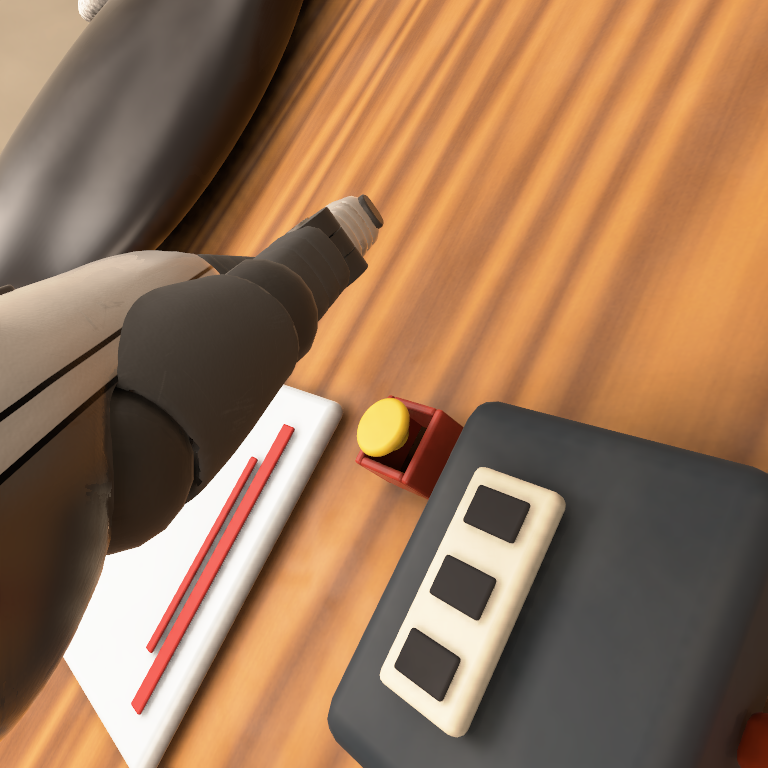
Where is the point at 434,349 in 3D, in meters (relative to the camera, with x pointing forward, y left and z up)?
(0.323, -0.025, 0.017)

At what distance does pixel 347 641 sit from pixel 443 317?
16.0 centimetres

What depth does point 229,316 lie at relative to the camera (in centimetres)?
10.2

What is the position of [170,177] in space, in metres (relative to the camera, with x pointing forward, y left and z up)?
(0.515, 0.170, 0.165)

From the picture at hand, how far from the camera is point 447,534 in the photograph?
18.9 centimetres

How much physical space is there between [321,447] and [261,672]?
0.355 ft

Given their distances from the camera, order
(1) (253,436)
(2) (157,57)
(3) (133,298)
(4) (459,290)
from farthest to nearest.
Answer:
1. (2) (157,57)
2. (1) (253,436)
3. (4) (459,290)
4. (3) (133,298)

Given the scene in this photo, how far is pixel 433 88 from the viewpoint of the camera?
0.44 meters

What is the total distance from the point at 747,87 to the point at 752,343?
0.13m

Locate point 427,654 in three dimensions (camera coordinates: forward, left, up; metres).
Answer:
(0.172, -0.012, -0.072)

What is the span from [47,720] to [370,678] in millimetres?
289

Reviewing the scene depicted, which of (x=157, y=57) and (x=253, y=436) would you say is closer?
(x=253, y=436)

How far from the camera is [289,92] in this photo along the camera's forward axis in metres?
0.61

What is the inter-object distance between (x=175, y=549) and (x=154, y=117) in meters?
0.37

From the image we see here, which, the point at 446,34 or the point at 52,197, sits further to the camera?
the point at 52,197

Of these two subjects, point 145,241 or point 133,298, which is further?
point 145,241

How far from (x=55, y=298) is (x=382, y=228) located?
328 mm

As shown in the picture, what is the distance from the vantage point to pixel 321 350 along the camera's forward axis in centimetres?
38.2

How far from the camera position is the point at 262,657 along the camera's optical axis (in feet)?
0.98

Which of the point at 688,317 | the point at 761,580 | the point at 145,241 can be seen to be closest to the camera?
the point at 761,580

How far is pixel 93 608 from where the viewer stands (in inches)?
15.02

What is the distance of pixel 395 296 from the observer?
0.36m

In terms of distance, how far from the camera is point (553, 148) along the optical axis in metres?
0.34
